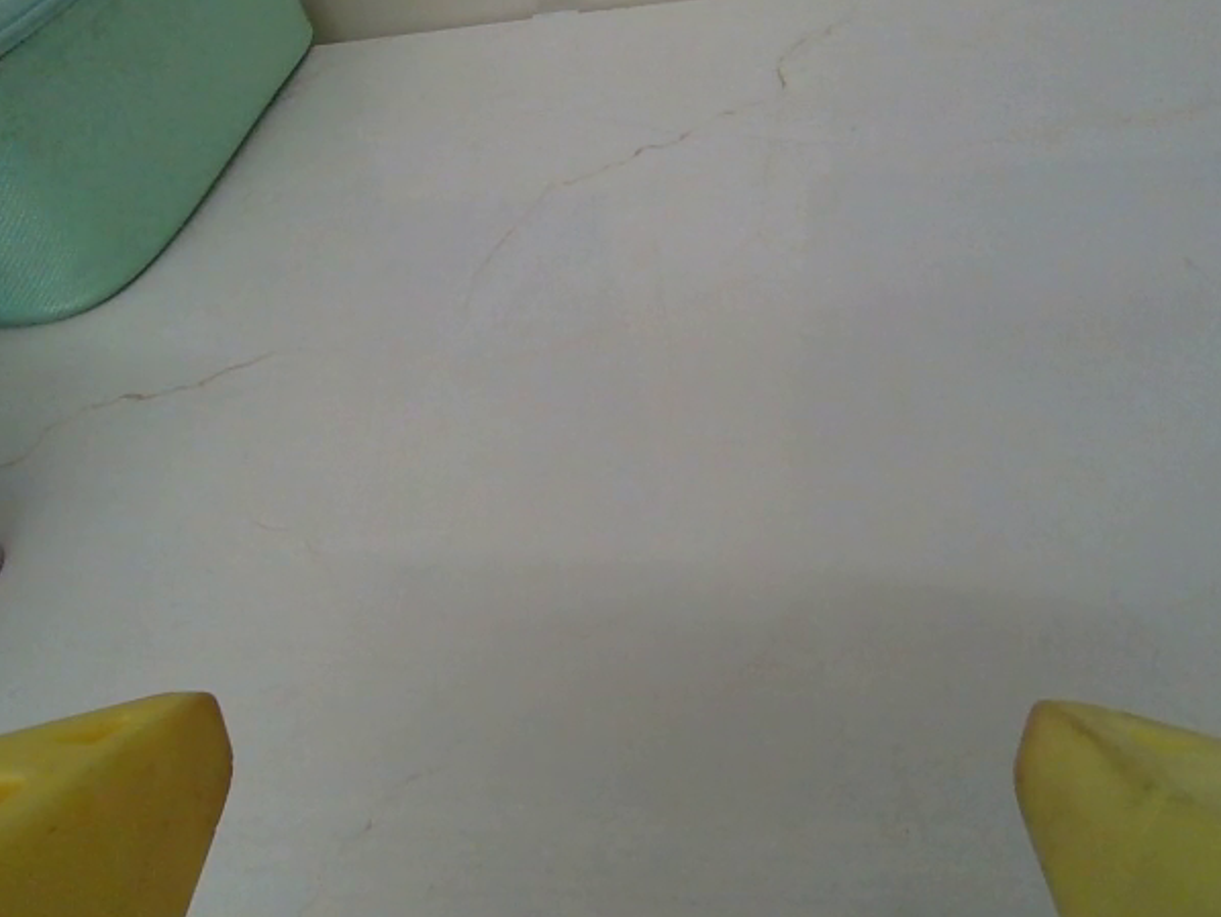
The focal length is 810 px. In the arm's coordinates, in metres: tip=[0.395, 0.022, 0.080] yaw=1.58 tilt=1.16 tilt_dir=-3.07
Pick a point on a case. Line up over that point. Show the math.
Case: at (107, 133)
Going straight down, the gripper lands at: (673, 866)
Offset right in the picture: about -0.180 m
Offset up in the picture: about 0.219 m
Picture right, in the arm's axes = (cos(yaw), sin(yaw)) = (cos(1.58), sin(1.58)) = (-0.009, 1.000)
Picture up, in the arm's axes = (-sin(yaw), cos(yaw)) = (-1.000, -0.009)
Move = offset right * picture right + offset up * picture up = -0.180 * (-0.009, 1.000) + 0.219 * (-1.000, -0.009) = (-0.217, -0.182) m
Goal = tip + move = (0.395, 0.022) + (-0.217, -0.182) = (0.178, -0.160) m
Distance to move = sqrt((-0.217)^2 + (-0.182)^2) = 0.283 m
Lined up already (within 0.02 m)? 0.283 >= 0.02, so no
